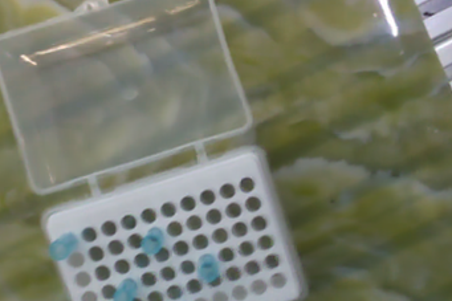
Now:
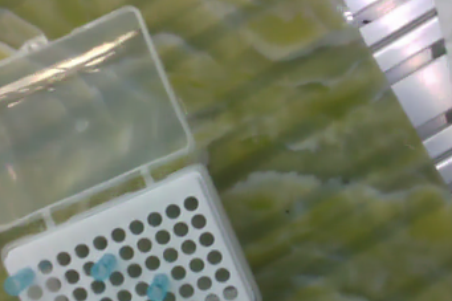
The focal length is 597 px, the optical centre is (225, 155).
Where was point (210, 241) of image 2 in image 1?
[262, 226]
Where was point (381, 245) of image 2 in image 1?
[423, 244]
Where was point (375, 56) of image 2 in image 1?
[437, 49]
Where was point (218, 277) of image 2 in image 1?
[267, 263]
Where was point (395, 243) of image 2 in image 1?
[438, 242]
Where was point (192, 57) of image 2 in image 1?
[248, 33]
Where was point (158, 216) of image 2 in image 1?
[211, 195]
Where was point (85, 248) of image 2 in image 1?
[132, 220]
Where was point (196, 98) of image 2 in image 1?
[249, 76]
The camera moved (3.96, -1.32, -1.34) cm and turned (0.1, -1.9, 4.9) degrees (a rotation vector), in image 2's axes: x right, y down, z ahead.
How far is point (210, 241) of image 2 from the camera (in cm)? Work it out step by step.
In image 1: (262, 226)
Lens distortion: small
Without the rotation = (262, 226) rotated by (-0.1, 1.9, -4.9) degrees = (288, 223)
Parallax in x = 288 - 210 = 78 px
Pixels from centre = 288 - 225 = 63 px
Depth = (focal length * move right - pixels from centre * move ahead) / parallax = (597 * 3.96 - 63 * (-1.34)) / 78 = (2364.12 - (-84.42)) / 78 = 2448.54 / 78 = 31.4 cm
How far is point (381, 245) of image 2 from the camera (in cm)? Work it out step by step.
In image 1: (423, 244)
Lens distortion: small
Without the rotation = (423, 244) rotated by (-0.1, 1.9, -4.9) degrees = (452, 228)
Parallax in x = 452 - 381 = 71 px
Pixels from centre = 452 - 225 = 227 px
Depth = (focal length * move right - pixels from centre * move ahead) / parallax = (597 * 3.96 - 227 * (-1.34)) / 71 = (2364.12 - (-304.18)) / 71 = 2668.3 / 71 = 37.6 cm
